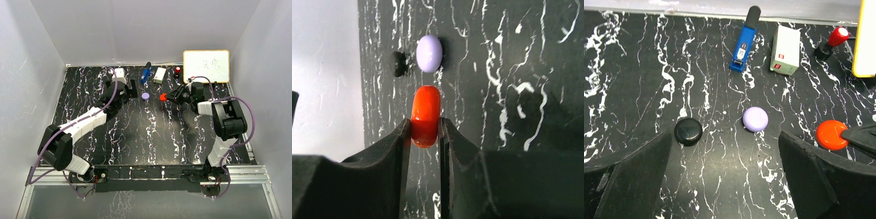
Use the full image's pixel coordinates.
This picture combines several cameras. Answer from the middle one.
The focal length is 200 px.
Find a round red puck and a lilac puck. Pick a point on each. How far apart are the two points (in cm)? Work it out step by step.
Round red puck: at (426, 112), depth ≈ 13.7 cm
Lilac puck: at (429, 53), depth ≈ 25.1 cm
Difference in the image plane ≈ 6.7 cm
Depth difference = 25.1 − 13.7 = 11.4 cm
Distance = √(difference in the image plane² + depth difference²) = √(6.7² + 11.4²) = 13.2 cm
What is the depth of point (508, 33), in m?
0.170
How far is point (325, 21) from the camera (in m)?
0.689
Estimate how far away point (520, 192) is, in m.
0.030
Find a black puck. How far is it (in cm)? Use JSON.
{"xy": [399, 62], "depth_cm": 36.1}
